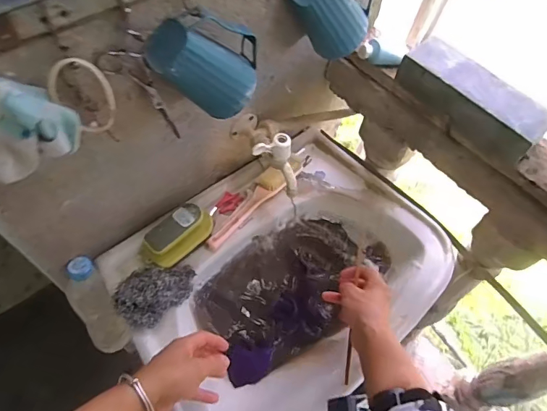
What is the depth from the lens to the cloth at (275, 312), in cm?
68.0
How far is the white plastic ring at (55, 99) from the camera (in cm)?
38.8
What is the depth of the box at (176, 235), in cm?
62.1
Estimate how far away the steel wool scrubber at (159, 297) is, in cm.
59.1
